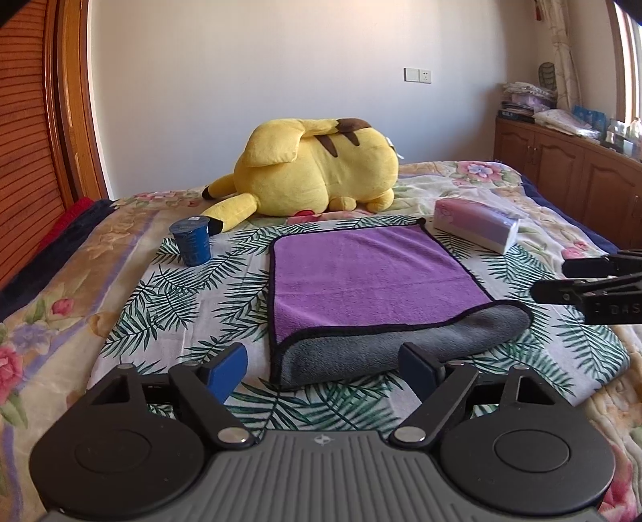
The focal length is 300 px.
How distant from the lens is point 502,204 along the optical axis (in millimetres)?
683

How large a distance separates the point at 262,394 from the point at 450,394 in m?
0.208

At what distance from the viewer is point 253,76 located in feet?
4.153

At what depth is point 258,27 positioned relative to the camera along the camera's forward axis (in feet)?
3.635

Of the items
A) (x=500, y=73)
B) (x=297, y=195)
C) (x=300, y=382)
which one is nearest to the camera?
(x=300, y=382)

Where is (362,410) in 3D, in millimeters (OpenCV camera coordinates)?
(33, 110, 231)

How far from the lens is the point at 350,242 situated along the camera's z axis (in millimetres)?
484

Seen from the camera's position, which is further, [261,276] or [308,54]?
[308,54]

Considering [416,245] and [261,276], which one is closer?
[261,276]

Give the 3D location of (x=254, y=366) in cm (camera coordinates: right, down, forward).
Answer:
(-6.7, 8.5, 27.4)

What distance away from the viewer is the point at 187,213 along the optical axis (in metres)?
0.694

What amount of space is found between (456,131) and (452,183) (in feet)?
3.306

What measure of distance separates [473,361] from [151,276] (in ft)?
1.489

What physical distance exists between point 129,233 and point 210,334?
0.423 metres

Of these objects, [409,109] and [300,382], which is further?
[409,109]

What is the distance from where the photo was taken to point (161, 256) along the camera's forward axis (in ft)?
1.519

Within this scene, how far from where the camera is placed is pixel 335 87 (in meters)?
1.355

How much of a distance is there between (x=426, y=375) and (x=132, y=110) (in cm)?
185.5

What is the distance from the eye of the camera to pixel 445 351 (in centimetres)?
26.4

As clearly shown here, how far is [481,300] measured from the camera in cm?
34.3

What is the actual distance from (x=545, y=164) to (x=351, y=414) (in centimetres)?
165.5

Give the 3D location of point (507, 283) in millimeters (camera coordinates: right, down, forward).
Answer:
(269, 8, 378)

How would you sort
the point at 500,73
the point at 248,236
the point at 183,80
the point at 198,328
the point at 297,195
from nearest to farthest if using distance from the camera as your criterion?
1. the point at 198,328
2. the point at 248,236
3. the point at 297,195
4. the point at 183,80
5. the point at 500,73
